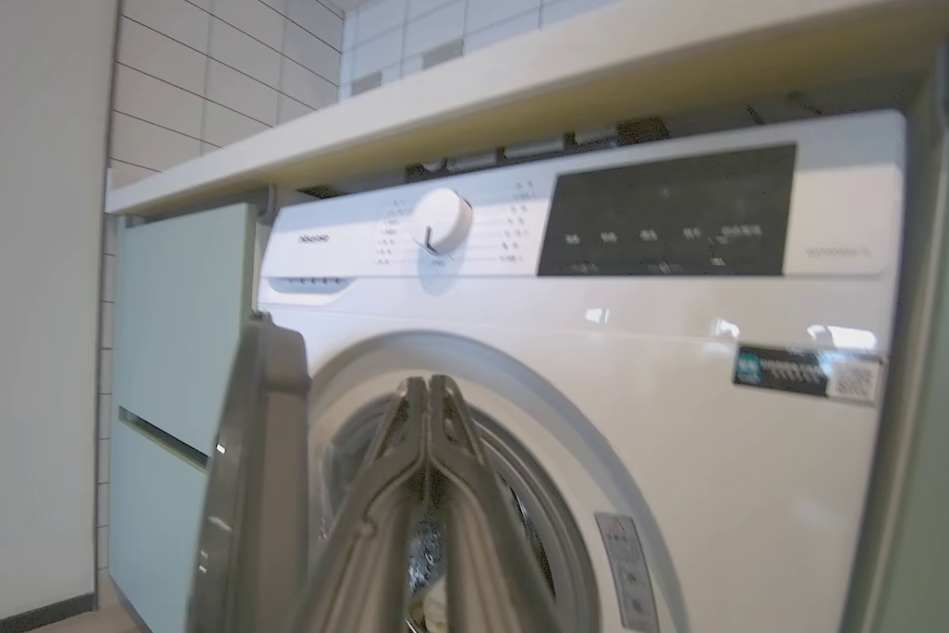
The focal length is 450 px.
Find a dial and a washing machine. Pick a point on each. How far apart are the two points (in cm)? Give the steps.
Dial: pixel (441, 221), depth ≈ 36.8 cm
Washing machine: pixel (674, 413), depth ≈ 27.0 cm
Offset across the image ≈ 19.6 cm
Depth offset = 36.8 - 27.0 = 9.8 cm
Distance = √(offset across the image² + depth offset²) = √(19.6² + 9.8²) = 21.9 cm
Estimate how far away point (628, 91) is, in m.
0.28
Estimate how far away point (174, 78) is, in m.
1.07
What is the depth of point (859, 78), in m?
0.23
